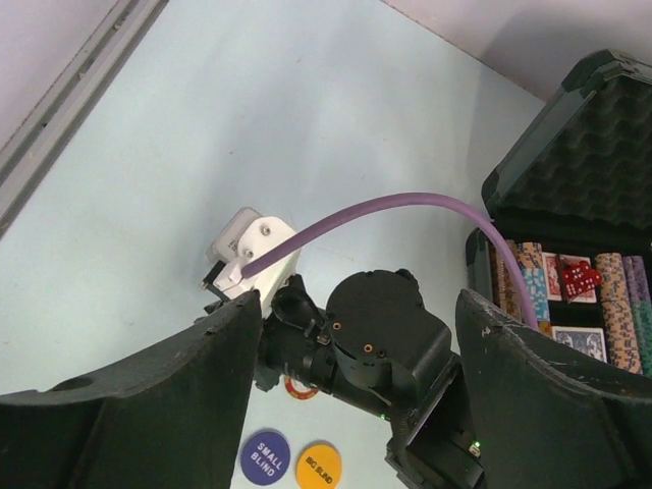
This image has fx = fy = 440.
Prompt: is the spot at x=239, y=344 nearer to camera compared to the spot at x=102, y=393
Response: No.

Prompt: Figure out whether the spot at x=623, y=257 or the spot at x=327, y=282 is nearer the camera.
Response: spot at x=327, y=282

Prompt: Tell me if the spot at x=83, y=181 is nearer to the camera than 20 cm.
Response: No.

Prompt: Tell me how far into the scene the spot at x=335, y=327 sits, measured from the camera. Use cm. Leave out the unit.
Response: 23.9

